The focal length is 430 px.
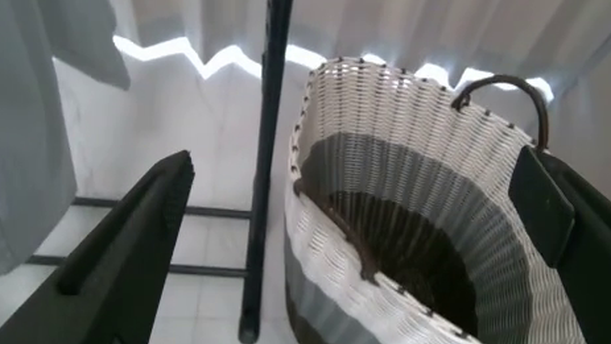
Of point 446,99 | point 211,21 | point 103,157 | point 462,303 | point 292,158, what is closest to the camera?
point 292,158

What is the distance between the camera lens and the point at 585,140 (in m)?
1.092

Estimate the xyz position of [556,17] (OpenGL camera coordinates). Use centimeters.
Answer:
(72.6, 44.8, -120.8)

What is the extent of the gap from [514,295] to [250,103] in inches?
32.46

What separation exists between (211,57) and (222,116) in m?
0.231

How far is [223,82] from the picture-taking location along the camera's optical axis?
122.8 cm

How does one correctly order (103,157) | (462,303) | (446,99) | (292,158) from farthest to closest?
(103,157) → (462,303) → (446,99) → (292,158)

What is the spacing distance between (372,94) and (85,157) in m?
0.713

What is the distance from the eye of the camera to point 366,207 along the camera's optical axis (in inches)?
34.09

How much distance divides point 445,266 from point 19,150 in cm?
72.7

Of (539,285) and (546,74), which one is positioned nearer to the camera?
(539,285)

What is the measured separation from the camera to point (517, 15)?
3.935 feet

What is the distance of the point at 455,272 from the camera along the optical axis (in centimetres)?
79.7

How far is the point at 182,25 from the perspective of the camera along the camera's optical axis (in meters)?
1.250

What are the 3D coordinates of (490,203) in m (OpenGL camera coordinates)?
(0.298, -0.051, -0.678)

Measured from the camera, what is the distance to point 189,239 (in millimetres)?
930

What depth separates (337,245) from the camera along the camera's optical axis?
474 millimetres

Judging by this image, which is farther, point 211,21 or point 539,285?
point 211,21

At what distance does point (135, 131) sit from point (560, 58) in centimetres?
127.4

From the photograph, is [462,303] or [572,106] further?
[572,106]

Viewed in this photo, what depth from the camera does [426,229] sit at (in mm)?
833

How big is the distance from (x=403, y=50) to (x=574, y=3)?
48.8 centimetres

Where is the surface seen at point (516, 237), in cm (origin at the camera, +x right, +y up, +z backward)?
(32.4, -10.1, -64.4)
